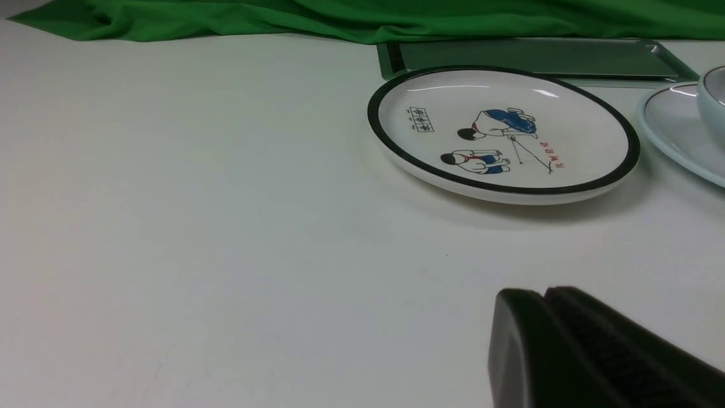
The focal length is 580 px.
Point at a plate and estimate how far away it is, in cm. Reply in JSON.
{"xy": [498, 133], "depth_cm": 44.2}
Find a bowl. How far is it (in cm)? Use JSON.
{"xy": [706, 98], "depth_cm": 40.4}
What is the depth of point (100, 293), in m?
0.310
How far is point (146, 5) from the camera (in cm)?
58.6
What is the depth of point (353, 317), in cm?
29.8
